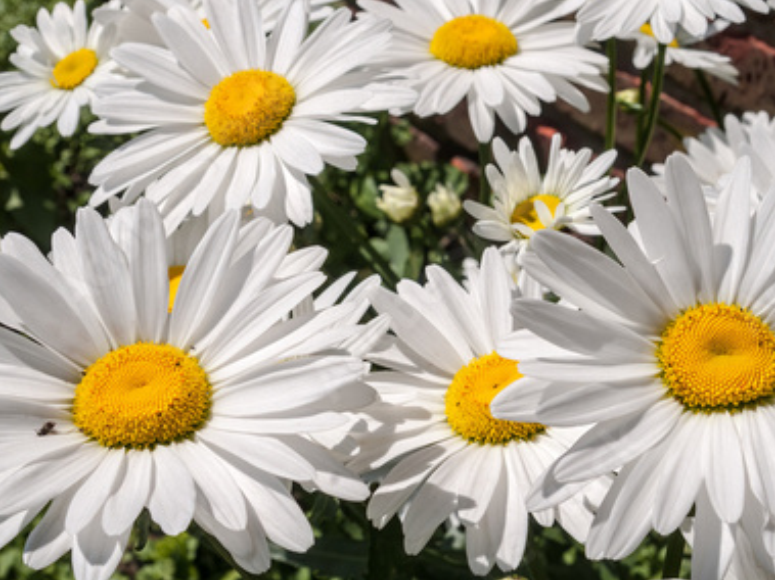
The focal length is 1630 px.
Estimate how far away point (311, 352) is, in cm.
35.5
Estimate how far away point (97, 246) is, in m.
0.36
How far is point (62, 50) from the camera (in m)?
0.55
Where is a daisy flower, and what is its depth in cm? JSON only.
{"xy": [720, 364], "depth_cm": 34.1}
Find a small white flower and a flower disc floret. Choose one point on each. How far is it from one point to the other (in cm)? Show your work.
Small white flower: at (52, 72), depth ≈ 54.6 cm
Flower disc floret: at (142, 397), depth ≈ 35.4 cm
Offset in the image plane ≈ 11.7 cm
Depth offset = 54.6 - 35.4 = 19.2 cm
Straight-line distance = sqrt(offset in the image plane^2 + depth offset^2) = sqrt(11.7^2 + 19.2^2) = 22.5 cm
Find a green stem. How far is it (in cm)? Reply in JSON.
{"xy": [653, 107], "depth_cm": 48.2}
